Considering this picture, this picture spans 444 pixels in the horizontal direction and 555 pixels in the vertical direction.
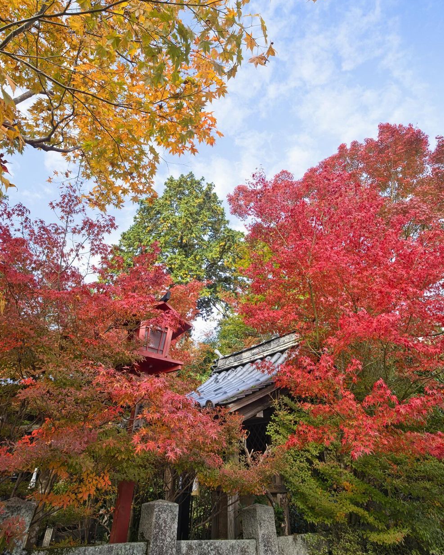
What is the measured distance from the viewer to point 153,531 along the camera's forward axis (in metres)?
3.85

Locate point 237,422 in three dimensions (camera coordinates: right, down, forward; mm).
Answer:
(240, 2233, 5170)

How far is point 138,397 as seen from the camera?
409 centimetres

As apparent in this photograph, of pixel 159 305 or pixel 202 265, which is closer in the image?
pixel 159 305

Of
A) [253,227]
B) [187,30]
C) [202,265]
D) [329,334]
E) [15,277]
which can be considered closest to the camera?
[187,30]

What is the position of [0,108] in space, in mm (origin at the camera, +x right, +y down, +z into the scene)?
(-1364, -1040, 2016)

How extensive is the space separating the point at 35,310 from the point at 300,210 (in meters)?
5.21

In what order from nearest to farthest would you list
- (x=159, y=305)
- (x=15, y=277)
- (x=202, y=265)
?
(x=15, y=277)
(x=159, y=305)
(x=202, y=265)

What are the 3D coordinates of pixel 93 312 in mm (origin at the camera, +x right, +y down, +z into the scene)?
(-1926, 517, 4986)

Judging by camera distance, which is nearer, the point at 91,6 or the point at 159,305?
the point at 91,6

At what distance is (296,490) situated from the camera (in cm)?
532

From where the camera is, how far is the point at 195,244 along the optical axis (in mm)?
21410

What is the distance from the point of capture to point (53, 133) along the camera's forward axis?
5.11 m

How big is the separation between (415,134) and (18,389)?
18589mm

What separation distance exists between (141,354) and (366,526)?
15.3ft

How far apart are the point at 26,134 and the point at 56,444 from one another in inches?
188

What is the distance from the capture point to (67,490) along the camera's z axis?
3.61m

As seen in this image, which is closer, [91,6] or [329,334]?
[91,6]

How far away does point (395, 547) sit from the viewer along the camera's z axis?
17.8 ft

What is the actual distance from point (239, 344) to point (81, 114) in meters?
15.2

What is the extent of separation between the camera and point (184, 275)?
64.6 feet

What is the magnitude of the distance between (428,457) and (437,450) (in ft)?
4.65

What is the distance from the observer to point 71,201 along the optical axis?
21.2ft
